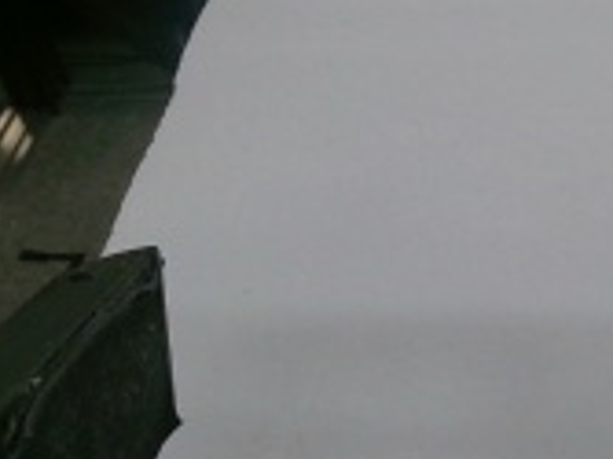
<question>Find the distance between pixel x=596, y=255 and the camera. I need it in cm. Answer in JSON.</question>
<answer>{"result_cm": 19.3}</answer>
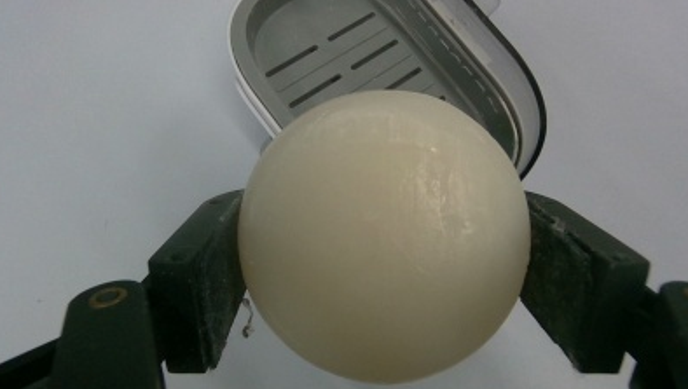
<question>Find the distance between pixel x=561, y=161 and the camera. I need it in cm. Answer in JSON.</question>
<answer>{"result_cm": 18.0}</answer>
